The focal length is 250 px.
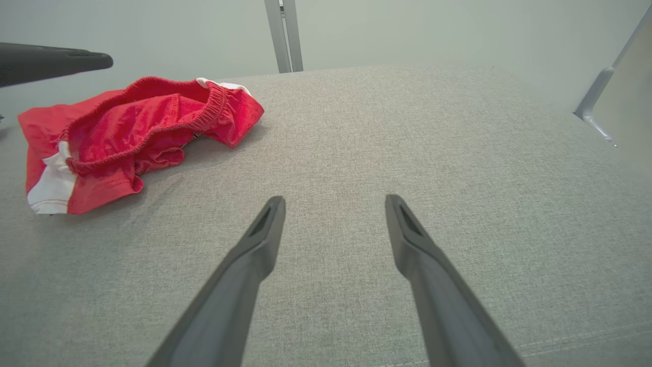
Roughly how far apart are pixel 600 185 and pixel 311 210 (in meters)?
0.303

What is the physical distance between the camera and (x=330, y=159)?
28.3 centimetres

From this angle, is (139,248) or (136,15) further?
(136,15)

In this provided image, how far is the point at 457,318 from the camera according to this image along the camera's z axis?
60mm

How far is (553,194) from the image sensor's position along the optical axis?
0.804ft

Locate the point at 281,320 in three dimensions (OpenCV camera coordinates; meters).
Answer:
(-0.033, 0.106, 0.191)

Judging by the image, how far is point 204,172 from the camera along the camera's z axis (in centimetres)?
28.0

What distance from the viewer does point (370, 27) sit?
70.1cm

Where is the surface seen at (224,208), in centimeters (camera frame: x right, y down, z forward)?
(-9.9, 2.6, 24.7)

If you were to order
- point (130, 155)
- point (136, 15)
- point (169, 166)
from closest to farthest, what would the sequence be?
point (130, 155)
point (169, 166)
point (136, 15)

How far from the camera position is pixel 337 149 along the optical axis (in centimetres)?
29.5

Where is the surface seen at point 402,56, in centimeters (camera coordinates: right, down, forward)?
(23.2, -38.1, 75.8)

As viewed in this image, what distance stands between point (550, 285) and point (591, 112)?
3.428ft

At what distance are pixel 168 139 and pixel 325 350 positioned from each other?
10.28 inches

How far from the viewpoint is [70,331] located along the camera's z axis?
19.2 cm

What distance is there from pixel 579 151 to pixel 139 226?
49.0cm

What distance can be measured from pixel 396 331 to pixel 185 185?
245 mm

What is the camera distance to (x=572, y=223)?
0.225 m

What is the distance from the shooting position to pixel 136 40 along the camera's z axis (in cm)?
68.2

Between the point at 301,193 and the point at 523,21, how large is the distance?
867 mm

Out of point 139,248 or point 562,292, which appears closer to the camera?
point 562,292

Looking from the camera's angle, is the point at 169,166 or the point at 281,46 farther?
the point at 281,46

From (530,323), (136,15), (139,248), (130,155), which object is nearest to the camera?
(530,323)
